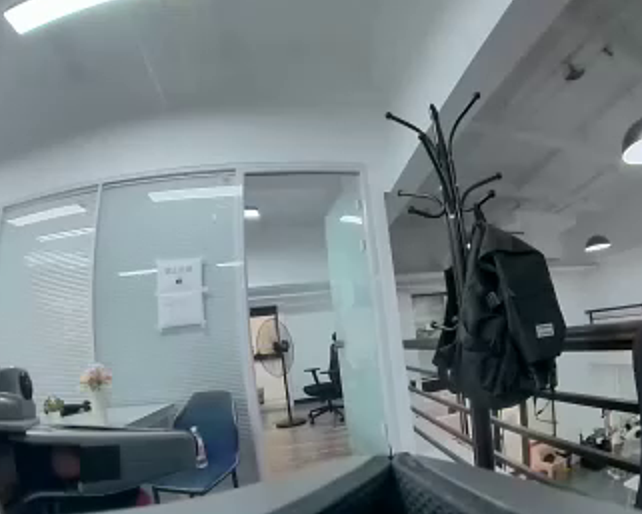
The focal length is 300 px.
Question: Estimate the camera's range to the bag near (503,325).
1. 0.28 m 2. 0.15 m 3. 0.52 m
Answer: 3

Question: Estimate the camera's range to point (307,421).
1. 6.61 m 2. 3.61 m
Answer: 2

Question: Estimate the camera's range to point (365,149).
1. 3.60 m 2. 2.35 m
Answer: 2

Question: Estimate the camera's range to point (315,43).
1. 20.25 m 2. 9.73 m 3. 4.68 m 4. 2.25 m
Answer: 4

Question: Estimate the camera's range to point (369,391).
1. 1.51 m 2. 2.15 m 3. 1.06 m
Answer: 2

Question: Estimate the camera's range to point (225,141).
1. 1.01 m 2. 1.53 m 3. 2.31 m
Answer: 3

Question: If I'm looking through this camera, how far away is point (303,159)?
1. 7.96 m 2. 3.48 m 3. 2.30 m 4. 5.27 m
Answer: 3

